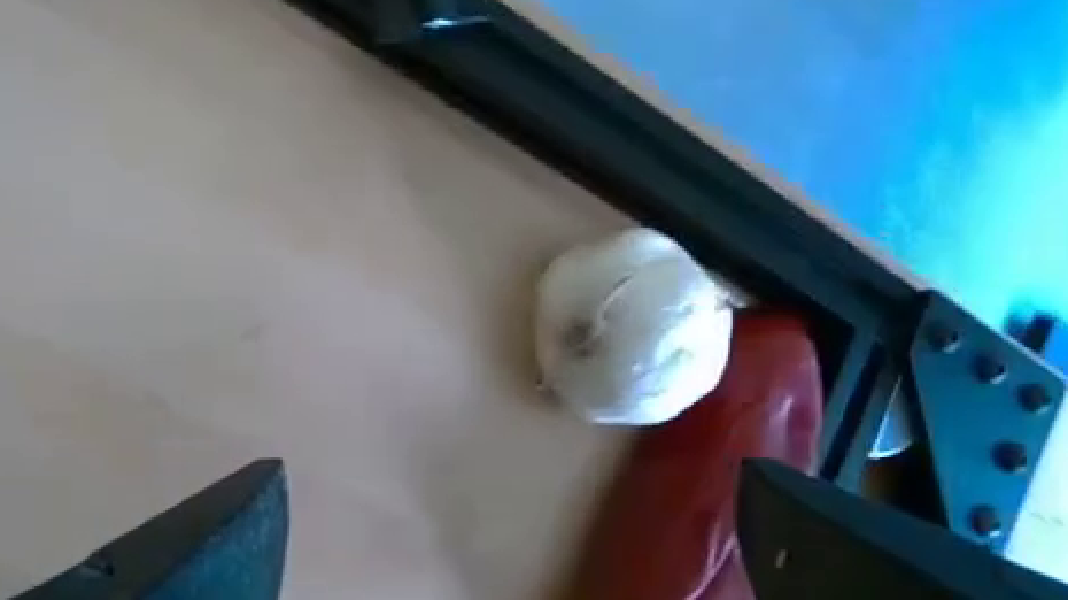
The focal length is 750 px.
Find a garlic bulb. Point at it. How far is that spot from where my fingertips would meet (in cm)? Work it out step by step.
Where the fingertips would meet: at (509, 499), depth ~ 10.9 cm
Garlic bulb: at (635, 313), depth ~ 16.7 cm
Ahead = object depth - fingertip depth = 16.7 - 10.9 = 5.8 cm
Right of the fingertips ~ 3.4 cm
Down from the fingertips ~ -3.1 cm
Straight-line distance = sqrt(ahead**2 + right**2 + down**2) = sqrt(5.8**2 + 3.4**2 + (-3.1)**2) = 7.4 cm
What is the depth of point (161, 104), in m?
0.172
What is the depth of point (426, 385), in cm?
19.1
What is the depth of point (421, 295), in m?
0.190
